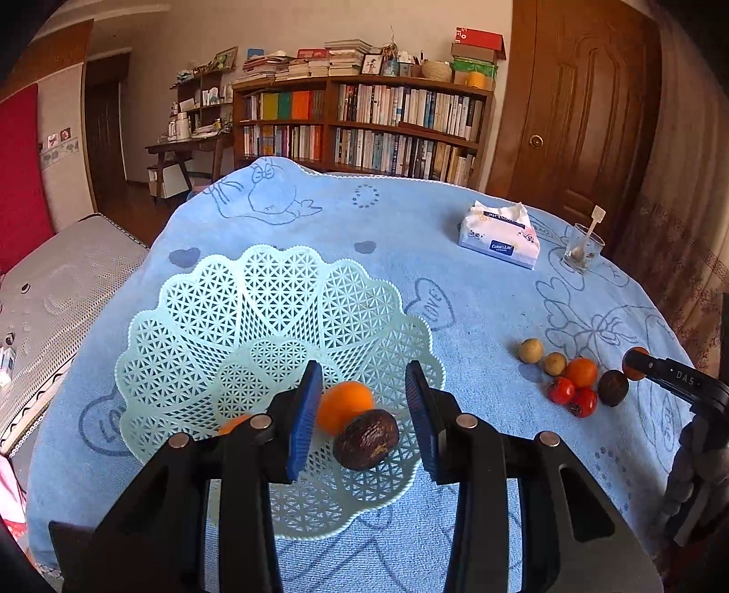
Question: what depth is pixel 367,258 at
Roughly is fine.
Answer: 35 cm

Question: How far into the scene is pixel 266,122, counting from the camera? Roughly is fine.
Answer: 152 cm

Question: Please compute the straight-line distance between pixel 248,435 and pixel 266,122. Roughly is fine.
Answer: 198 cm

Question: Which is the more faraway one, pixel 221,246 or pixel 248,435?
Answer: Pixel 221,246

